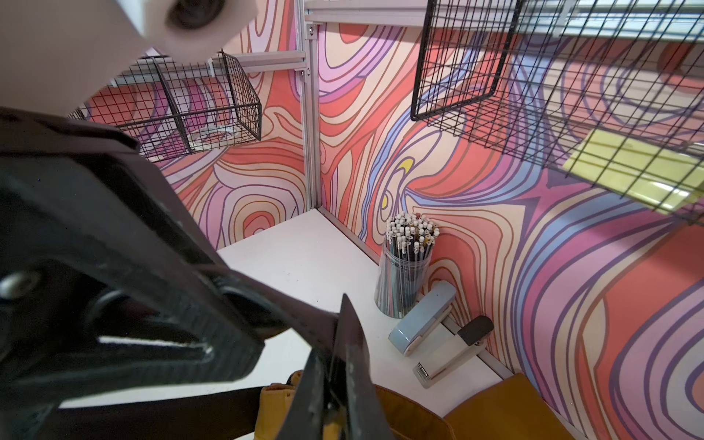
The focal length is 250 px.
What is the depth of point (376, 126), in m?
0.514
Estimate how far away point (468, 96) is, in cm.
35.3
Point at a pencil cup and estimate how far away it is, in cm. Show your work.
Location: (402, 274)
Edges: (377, 279), (420, 288)
Apparent size = √((420 − 377)² + (288 − 279)²) = 44 px
Real size ≈ 7.9 cm
Depth = focal length × real size ÷ apparent size = 250 × 7.9 ÷ 44 = 44.9 cm
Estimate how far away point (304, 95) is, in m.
0.618
